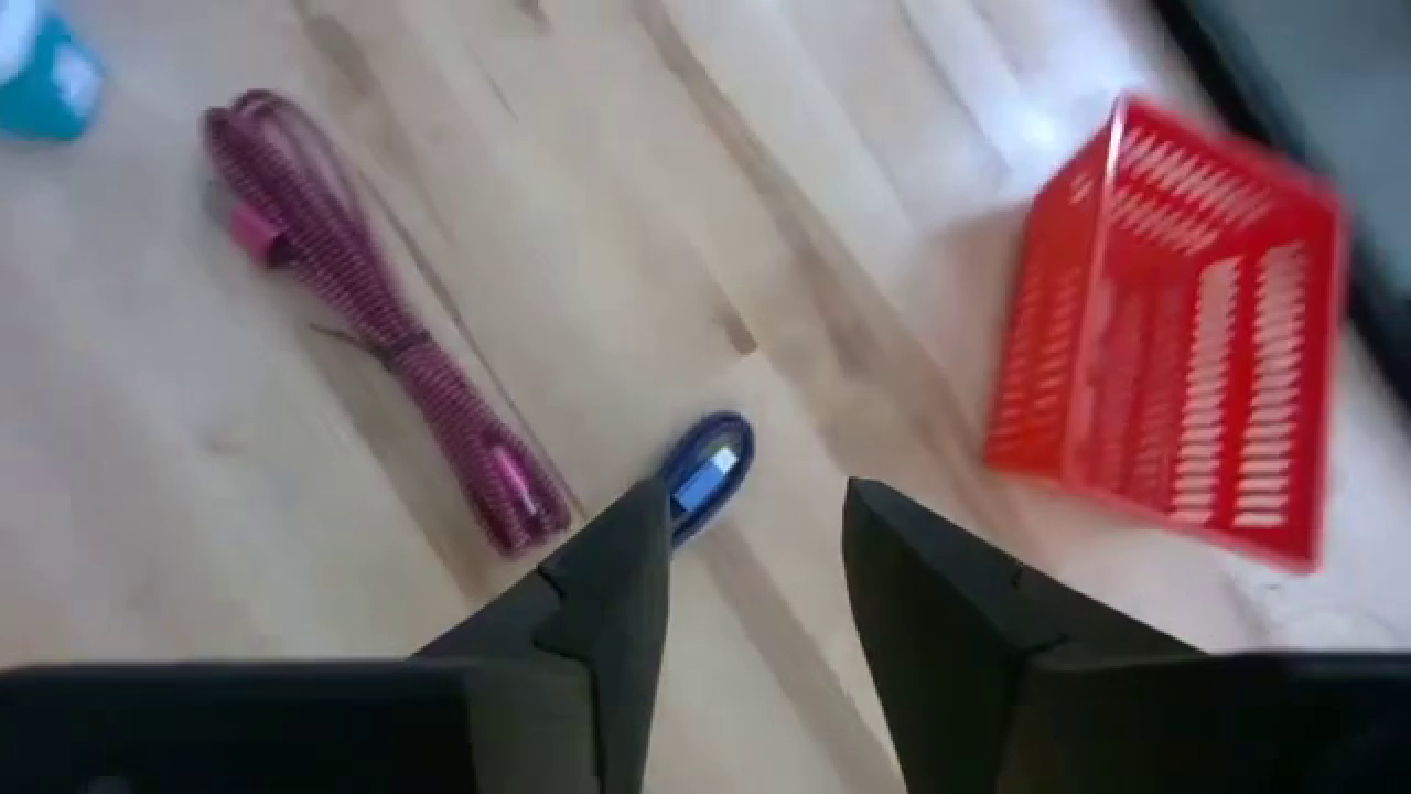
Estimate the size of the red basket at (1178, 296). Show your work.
Real size ≈ 15.0 cm
Edge pixels: (1148, 517), (1220, 140)
Apparent size = √((1220 − 1148)² + (517 − 140)²) = 384 px
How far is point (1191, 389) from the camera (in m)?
0.307
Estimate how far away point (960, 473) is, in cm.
27.9
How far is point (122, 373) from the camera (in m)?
0.210
